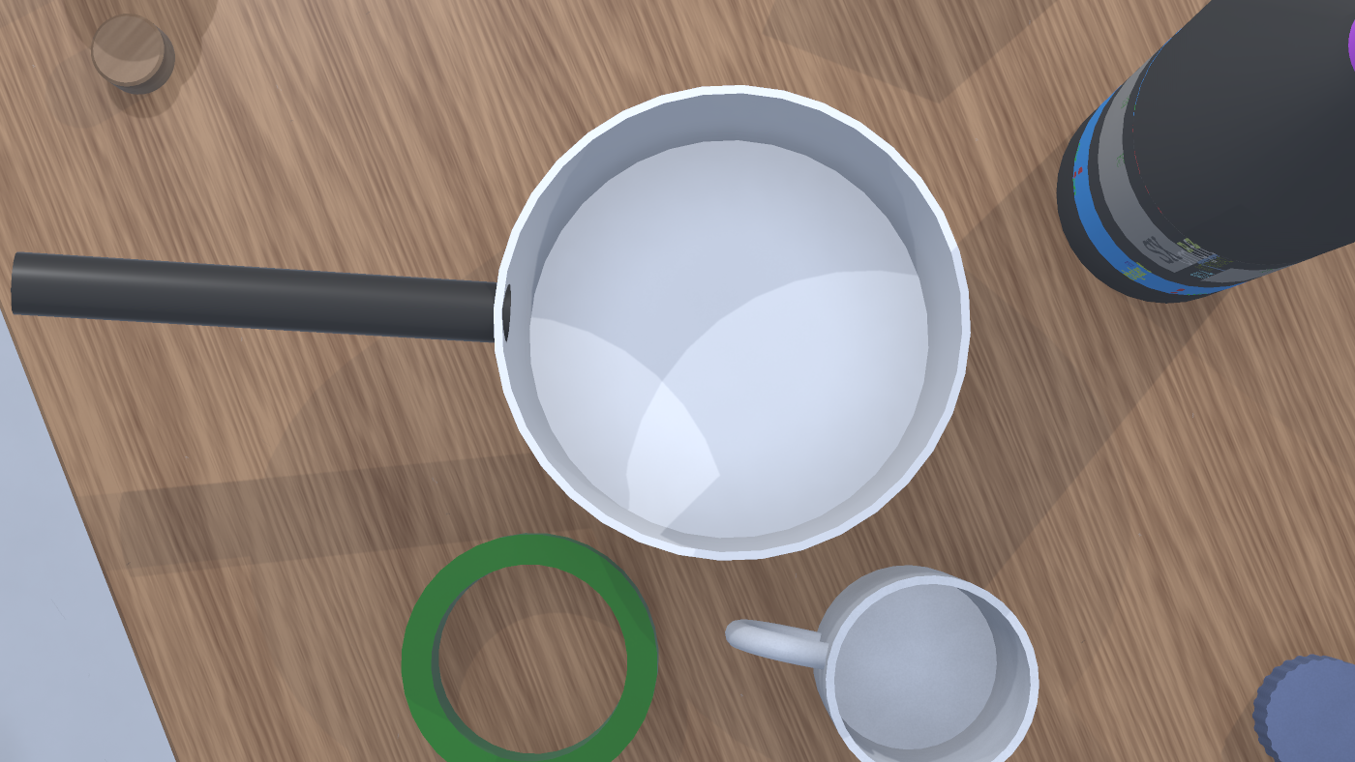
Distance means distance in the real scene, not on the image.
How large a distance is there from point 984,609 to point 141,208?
1.217ft

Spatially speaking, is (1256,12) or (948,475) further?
(948,475)

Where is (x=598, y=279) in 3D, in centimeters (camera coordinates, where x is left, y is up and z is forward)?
(3.1, 4.0, 86.1)

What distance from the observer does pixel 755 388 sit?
33.79 inches

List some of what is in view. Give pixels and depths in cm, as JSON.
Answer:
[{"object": "mug", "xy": [914, 667], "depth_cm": 85.2}, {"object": "cylinder", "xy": [133, 53], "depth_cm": 85.1}]

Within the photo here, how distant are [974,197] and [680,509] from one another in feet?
0.562

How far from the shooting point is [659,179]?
862 millimetres

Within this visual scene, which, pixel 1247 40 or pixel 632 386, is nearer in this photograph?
pixel 1247 40

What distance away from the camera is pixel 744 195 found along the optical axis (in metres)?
0.862

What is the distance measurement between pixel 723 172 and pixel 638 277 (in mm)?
54

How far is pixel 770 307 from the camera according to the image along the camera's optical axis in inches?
33.84

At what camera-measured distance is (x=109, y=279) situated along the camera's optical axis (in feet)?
2.451

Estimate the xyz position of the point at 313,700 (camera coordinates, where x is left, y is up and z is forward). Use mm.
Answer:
(145, -127, 859)

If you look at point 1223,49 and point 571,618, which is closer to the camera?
point 1223,49

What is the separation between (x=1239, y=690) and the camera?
0.854 m

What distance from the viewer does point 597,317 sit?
86.0 cm

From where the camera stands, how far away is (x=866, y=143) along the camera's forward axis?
2.557ft

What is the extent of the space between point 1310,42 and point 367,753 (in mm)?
467
